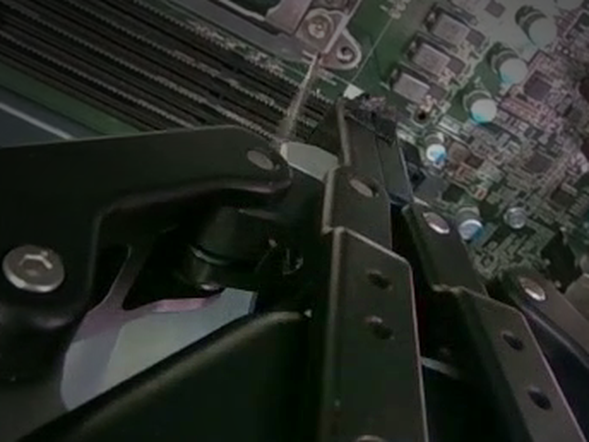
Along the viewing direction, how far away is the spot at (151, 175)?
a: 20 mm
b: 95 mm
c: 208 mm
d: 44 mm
b
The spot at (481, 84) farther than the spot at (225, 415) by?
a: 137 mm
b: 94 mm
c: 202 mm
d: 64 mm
a
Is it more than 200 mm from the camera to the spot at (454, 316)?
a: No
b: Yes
a
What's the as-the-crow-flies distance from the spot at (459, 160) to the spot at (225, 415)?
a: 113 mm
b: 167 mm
b
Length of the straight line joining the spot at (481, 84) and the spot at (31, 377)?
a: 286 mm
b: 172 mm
b
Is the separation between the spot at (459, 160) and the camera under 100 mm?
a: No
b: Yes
a
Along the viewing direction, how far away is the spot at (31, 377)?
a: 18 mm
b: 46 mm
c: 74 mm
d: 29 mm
c
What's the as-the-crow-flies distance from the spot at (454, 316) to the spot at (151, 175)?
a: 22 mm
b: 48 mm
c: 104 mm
b
